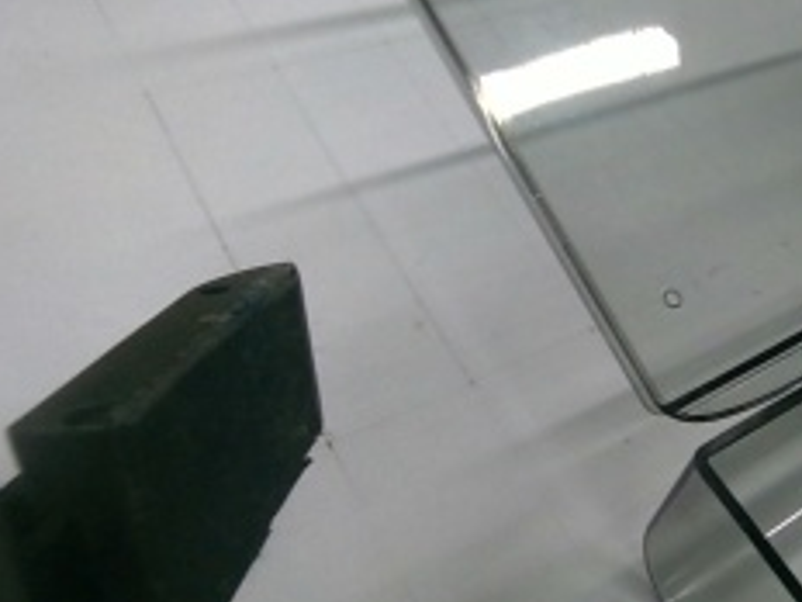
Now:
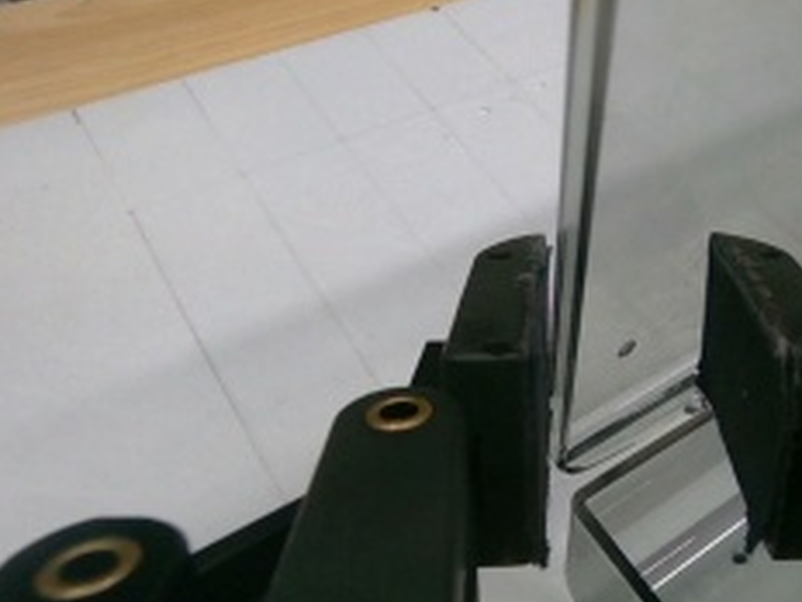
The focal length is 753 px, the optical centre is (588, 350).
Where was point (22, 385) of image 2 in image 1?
[17, 273]
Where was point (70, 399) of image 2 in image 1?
[74, 295]
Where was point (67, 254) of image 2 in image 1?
[72, 131]
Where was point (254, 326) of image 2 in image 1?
[286, 235]
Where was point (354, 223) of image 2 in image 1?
[399, 134]
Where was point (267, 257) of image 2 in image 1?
[302, 161]
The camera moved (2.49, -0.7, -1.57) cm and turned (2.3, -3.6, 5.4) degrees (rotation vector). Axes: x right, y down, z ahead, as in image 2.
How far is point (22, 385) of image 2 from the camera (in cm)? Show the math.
In image 1: (17, 273)
Lens distortion: small
Corrected for the turn = (17, 273) rotated by (-2.3, 3.6, -5.4) degrees = (86, 355)
Shift in x = 86 - 22 = 64 px
Pixels from centre = 86 - 588 = -502 px
Depth = (focal length * move right - pixels from centre * move ahead) / shift = (753 * 2.49 - (-502) * (-1.57)) / 64 = (1874.97 - 788.14) / 64 = 1086.83 / 64 = 17.0 cm
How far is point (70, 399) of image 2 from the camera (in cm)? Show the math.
In image 1: (74, 295)
Lens distortion: small
Corrected for the turn = (74, 295) rotated by (-2.3, 3.6, -5.4) degrees = (140, 371)
Shift in x = 140 - 70 = 70 px
Pixels from centre = 140 - 588 = -448 px
Depth = (focal length * move right - pixels from centre * move ahead) / shift = (753 * 2.49 - (-448) * (-1.57)) / 70 = (1874.97 - 703.36) / 70 = 1171.61 / 70 = 16.7 cm
